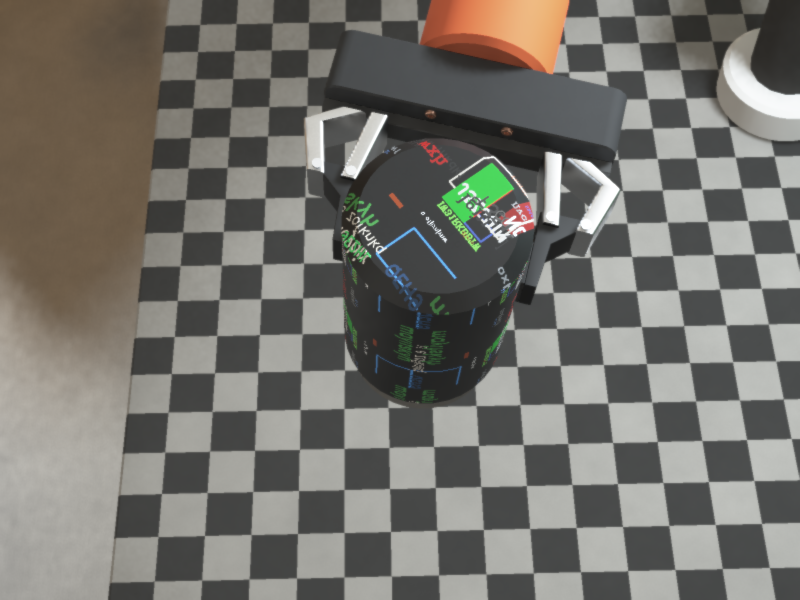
Would the point at column 333, row 113 be farther from the viewpoint than the point at column 360, row 251? Return a boolean.
Answer: true
At what distance from the camera does the point at column 748, row 21 appear?
Answer: approx. 110cm
Any idea how far the jar at column 431, row 268 is from the point at column 639, row 166?
Answer: approx. 57cm
Is the point at column 336, row 311 less than 60cm from the camera? Return a boolean.
Answer: false
